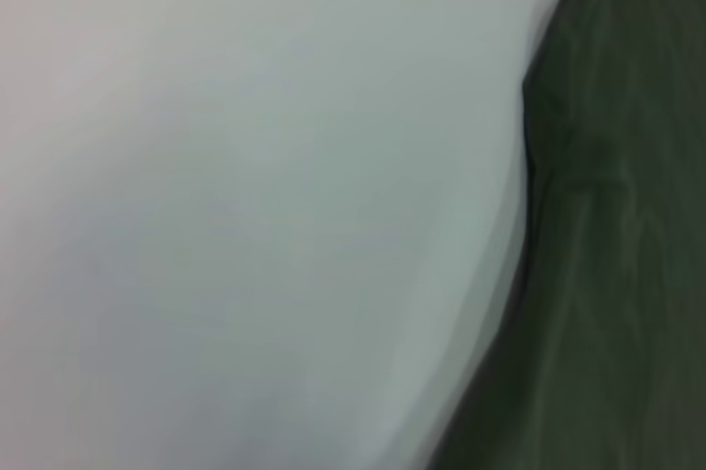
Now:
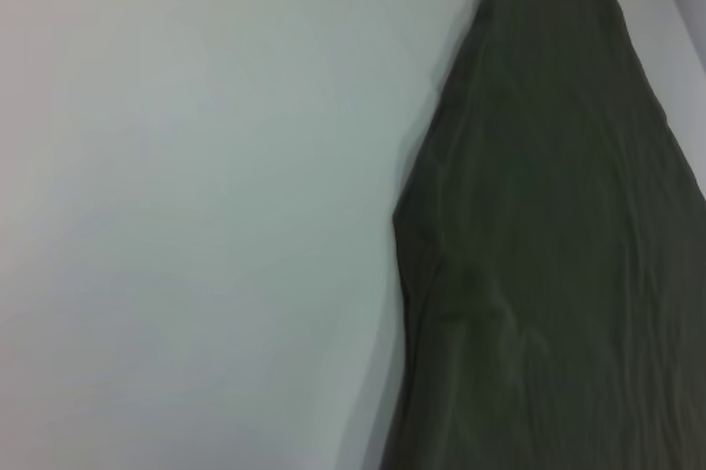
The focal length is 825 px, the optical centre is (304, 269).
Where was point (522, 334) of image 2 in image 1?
[638, 217]
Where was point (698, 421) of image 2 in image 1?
out of view
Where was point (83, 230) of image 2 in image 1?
[249, 56]
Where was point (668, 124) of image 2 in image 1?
out of view
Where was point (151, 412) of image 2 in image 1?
[305, 240]
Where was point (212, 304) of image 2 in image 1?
[358, 147]
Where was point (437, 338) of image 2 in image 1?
[562, 208]
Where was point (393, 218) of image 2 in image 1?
[522, 85]
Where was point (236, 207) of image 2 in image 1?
[382, 53]
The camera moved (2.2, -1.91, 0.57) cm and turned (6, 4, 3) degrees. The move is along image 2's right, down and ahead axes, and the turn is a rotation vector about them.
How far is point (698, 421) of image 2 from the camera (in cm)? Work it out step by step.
Match in image 1: out of view, so can't triangulate
Depth by eye ≈ 54.6 cm
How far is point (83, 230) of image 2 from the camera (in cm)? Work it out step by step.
Match in image 1: (249, 56)
Lens distortion: small
Without the rotation = (249, 56) rotated by (-6, -4, -3) degrees = (184, 149)
Shift in x = 184 - 83 = 101 px
Pixels from centre = 184 - 304 = -120 px
Depth = (focal length · move right - pixels from centre · move ahead) / shift = (825 · 2.2 - (-120) · 0.57) / 101 = (1815 - (-68.4)) / 101 = 1883.4 / 101 = 18.6 cm
